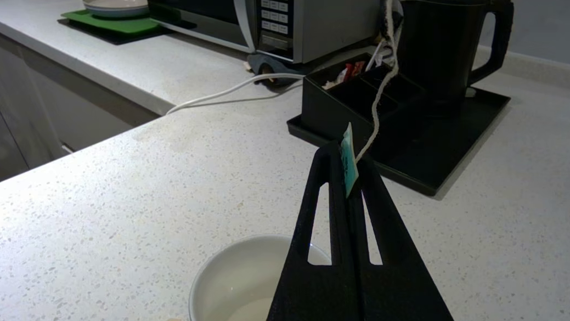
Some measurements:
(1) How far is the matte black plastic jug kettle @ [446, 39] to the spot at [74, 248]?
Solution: approx. 546 mm
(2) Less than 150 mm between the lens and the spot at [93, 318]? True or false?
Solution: false
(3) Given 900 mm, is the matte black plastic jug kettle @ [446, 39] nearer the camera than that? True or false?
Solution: true
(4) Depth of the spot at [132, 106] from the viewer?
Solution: approx. 745 mm
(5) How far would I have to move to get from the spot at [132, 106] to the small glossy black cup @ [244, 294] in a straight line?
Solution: approx. 617 mm
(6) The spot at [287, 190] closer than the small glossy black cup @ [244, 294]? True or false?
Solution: false
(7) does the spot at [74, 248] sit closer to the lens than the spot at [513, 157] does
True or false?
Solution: true
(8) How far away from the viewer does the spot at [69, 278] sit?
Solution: approx. 333 mm
